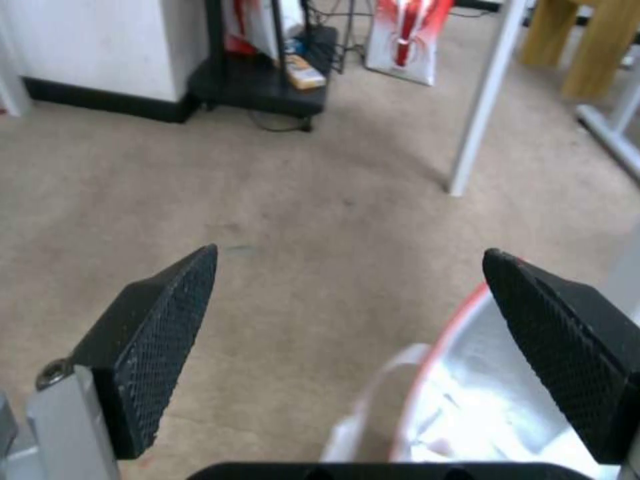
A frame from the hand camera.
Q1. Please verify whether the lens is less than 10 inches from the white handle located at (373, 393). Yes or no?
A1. no

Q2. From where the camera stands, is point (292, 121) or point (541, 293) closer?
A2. That would be point (541, 293).

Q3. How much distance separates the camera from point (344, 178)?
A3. That's 33.9 inches.

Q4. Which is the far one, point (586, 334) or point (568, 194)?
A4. Point (568, 194), by depth.

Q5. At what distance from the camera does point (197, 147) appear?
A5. The camera is 34.2 inches from point (197, 147).

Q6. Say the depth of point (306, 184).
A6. Estimated at 32.4 inches.

